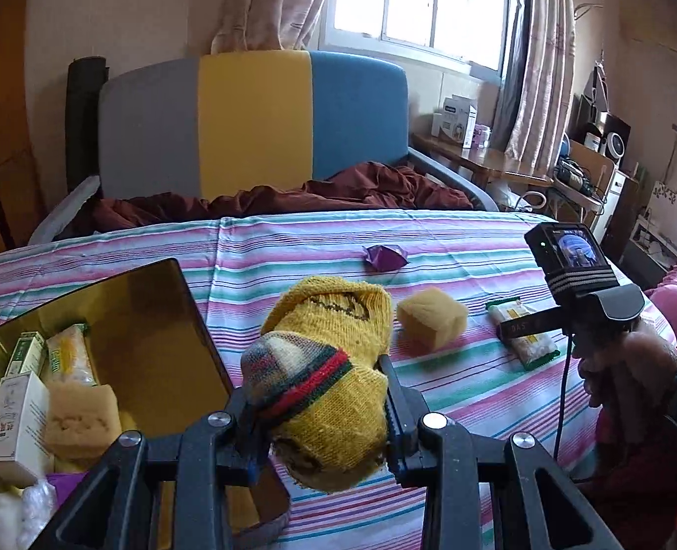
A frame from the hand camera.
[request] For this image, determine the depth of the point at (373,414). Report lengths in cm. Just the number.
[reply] 7.8
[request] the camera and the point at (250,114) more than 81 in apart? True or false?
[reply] false
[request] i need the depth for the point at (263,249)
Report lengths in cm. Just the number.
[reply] 41.6
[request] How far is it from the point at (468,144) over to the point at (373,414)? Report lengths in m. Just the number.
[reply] 1.447
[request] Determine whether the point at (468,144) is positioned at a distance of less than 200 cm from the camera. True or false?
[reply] true
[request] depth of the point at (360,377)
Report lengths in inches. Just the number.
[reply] 3.2
